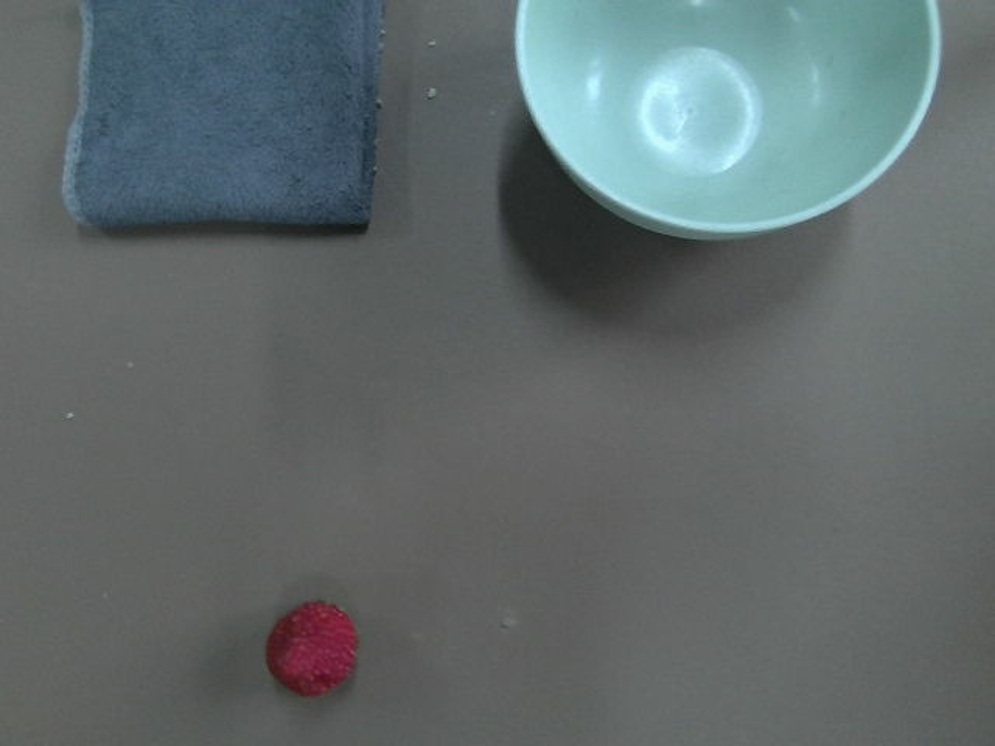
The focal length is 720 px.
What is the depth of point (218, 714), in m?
0.272
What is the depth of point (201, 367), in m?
0.289
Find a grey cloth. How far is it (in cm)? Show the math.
Location: (229, 109)
Edge pixels: (78, 113), (375, 113)
Apparent span = 375 − 78 = 297 px
True span ≈ 12.2 cm
Distance from the camera = focal length × true span ÷ apparent span = 720 × 12.2 ÷ 297 = 29.6 cm
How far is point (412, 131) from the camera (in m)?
0.295
